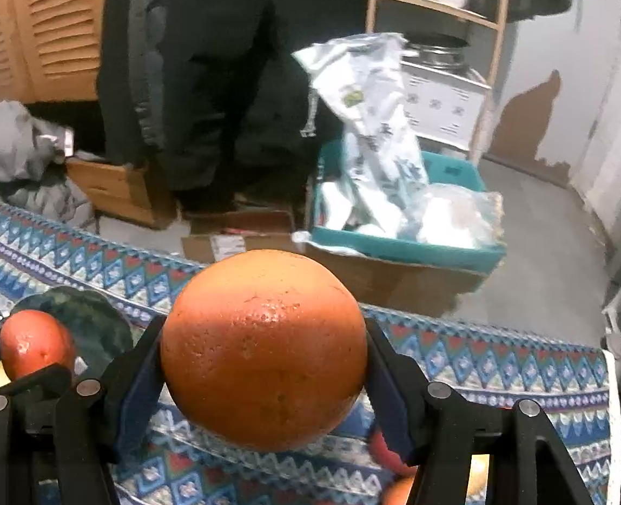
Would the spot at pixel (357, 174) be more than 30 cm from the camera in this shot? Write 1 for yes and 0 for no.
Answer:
1
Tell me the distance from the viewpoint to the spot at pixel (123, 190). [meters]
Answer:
0.82 m
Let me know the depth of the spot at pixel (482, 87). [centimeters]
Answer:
58 cm
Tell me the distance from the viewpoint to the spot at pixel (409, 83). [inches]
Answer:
24 in
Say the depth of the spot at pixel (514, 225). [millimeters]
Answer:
1178 mm
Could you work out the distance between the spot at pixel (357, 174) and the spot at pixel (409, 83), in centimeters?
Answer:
26 cm
